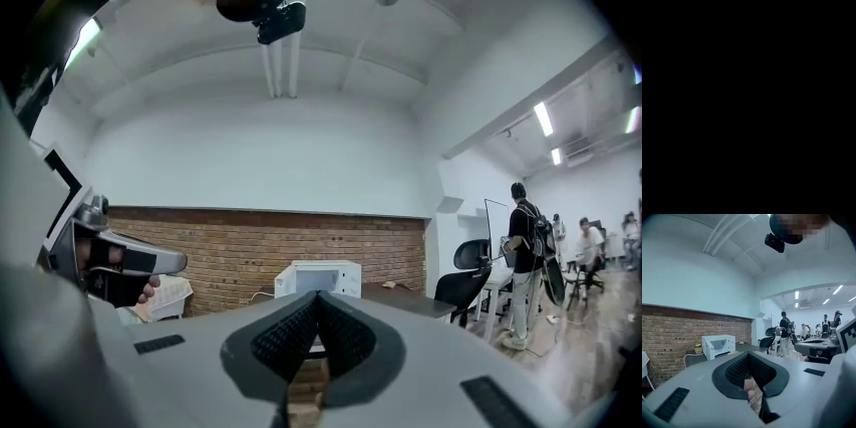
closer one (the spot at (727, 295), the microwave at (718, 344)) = The microwave at (718, 344).
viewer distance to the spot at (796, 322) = 4.67 metres.
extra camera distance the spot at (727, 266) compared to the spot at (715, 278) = 0.21 metres.
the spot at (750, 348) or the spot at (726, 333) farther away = The spot at (726, 333).
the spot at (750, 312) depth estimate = 1.86 metres.
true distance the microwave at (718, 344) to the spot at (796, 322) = 5.90 metres.
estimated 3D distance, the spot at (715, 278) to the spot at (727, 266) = 0.59 metres.
